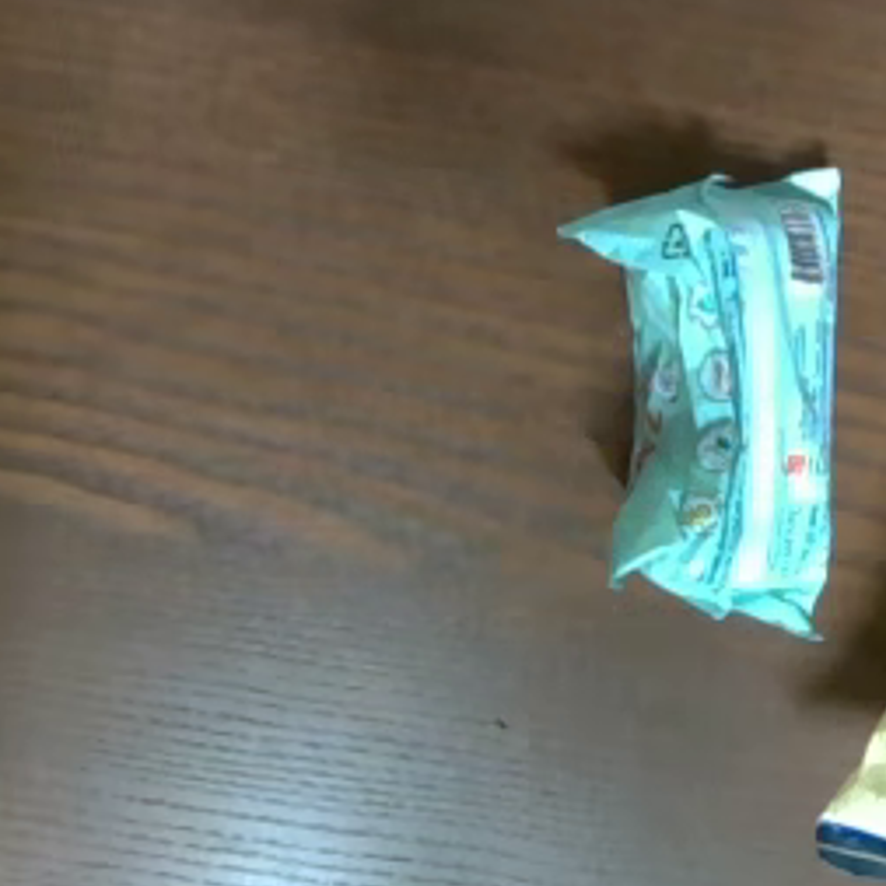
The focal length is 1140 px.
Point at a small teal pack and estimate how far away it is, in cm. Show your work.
Pixel: (723, 246)
Opposite edges: (700, 183), (700, 607)
Apparent size = 607 − 183 = 424 px
True size ≈ 10.7 cm
Depth = focal length × true size ÷ apparent size = 1140 × 10.7 ÷ 424 = 28.8 cm
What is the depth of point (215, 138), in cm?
31.8
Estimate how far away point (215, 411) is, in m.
0.314
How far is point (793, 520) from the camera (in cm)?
28.5
